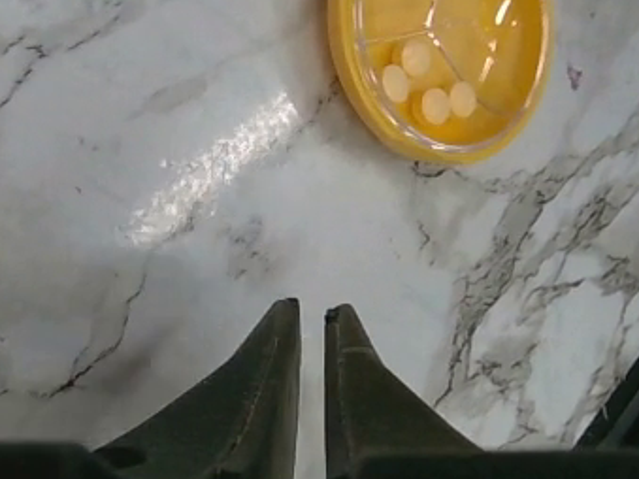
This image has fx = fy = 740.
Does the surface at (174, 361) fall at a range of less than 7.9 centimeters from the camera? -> No.
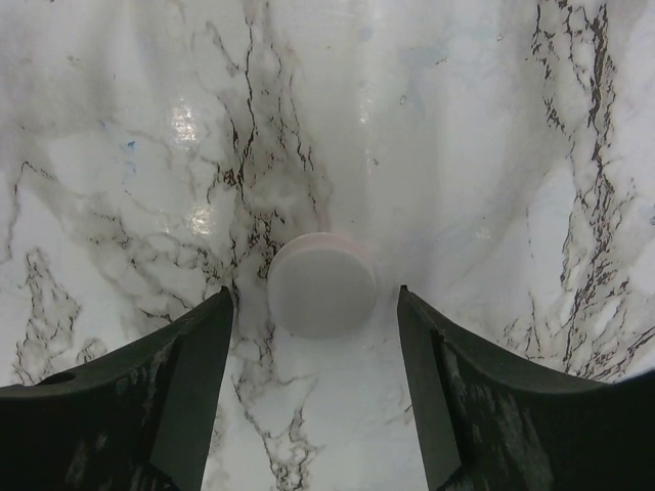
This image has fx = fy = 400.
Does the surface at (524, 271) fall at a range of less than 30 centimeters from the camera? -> Yes.
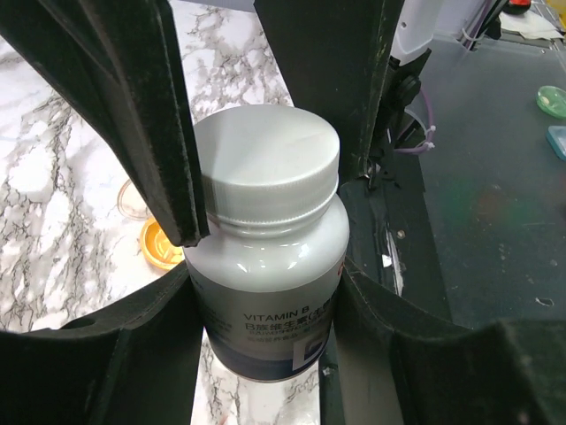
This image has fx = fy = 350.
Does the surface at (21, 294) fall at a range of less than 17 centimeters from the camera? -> No.
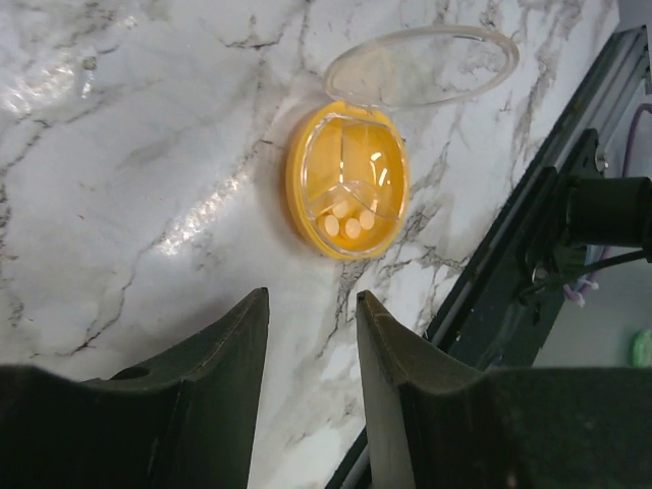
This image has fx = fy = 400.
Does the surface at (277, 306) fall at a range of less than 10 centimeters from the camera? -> No.
